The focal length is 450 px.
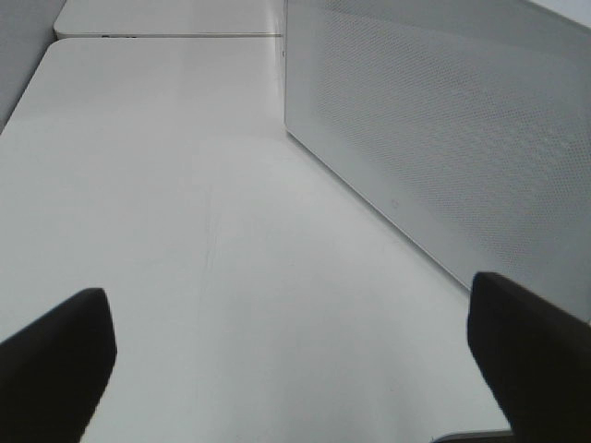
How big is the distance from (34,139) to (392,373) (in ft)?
1.510

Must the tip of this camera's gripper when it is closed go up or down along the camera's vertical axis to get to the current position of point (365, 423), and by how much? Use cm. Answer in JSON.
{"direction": "down", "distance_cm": 13.1}

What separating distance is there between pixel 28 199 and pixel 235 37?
37.0 centimetres

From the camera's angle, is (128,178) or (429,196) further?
(128,178)

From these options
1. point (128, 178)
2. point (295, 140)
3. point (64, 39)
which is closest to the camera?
point (128, 178)

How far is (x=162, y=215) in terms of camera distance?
1.505 ft

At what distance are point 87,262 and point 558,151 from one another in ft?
1.269

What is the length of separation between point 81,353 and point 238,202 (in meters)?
0.369

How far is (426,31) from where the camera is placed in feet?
1.028

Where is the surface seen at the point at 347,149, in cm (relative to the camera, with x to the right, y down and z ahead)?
(5.4, -5.2, 45.2)

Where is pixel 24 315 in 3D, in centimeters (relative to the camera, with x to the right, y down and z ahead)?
(-22.6, 9.6, 38.7)

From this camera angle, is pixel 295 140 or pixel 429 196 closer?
pixel 429 196

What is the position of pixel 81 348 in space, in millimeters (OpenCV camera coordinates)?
(-48, 33, 104)

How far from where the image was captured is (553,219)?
0.295 meters

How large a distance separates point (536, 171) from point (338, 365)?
0.204 m

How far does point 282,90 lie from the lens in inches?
23.52

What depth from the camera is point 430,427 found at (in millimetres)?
335

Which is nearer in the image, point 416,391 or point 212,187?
point 416,391

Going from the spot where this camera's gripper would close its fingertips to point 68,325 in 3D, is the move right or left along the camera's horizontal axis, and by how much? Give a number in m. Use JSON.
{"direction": "left", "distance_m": 0.048}

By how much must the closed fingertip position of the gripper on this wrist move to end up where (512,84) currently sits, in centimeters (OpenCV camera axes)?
(13.2, -10.3, 15.7)

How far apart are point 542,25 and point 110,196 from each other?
0.406 metres

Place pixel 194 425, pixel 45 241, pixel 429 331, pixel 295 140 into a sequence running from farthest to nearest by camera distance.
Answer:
pixel 295 140, pixel 45 241, pixel 429 331, pixel 194 425

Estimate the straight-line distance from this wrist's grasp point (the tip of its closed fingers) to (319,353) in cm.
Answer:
26.6

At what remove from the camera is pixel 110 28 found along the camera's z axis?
0.687m

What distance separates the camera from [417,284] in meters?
0.411

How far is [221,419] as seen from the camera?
33.6cm

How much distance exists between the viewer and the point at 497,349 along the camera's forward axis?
10.8 centimetres
